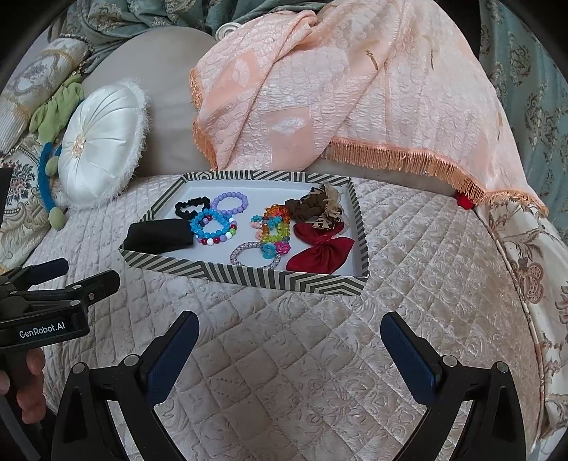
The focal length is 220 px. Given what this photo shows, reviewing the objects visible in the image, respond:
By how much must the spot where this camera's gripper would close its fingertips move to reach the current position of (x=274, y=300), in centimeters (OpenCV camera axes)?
(-1.3, 1.8, 10.8)

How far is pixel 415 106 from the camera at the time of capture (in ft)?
1.027

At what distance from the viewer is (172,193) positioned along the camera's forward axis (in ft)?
1.200

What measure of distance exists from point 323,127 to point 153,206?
0.345 meters

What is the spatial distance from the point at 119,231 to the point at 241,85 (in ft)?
1.270

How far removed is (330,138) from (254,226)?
240mm

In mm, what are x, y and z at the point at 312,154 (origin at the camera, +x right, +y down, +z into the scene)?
(54, -199, 414)

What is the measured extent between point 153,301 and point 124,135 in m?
0.426

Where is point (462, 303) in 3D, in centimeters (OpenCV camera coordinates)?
(23.5, 6.9, 21.5)

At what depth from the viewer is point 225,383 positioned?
0.549 feet

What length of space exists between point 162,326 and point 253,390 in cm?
12.4

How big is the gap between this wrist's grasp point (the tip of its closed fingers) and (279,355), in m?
0.087

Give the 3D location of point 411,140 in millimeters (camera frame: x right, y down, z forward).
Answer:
(259, -227, 353)

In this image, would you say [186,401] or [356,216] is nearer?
[186,401]

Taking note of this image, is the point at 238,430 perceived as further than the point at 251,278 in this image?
No

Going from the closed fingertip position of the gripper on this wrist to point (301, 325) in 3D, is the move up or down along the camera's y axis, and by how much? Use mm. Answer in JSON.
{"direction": "down", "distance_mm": 39}

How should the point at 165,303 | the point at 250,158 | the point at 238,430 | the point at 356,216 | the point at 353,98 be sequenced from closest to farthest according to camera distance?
the point at 238,430 < the point at 165,303 < the point at 356,216 < the point at 353,98 < the point at 250,158

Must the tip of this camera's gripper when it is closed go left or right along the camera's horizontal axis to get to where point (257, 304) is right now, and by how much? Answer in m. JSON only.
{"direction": "left", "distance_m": 0.032}

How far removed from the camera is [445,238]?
0.305 m

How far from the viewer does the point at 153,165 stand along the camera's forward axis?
533 millimetres

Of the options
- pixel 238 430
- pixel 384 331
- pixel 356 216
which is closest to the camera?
pixel 384 331

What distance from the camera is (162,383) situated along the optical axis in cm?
6.3

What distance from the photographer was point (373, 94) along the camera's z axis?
322 mm

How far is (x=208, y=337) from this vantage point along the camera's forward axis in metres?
0.202

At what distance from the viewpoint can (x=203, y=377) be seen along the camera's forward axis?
0.170 m

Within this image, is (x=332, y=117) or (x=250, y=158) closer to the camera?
(x=332, y=117)

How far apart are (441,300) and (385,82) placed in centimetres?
41.0
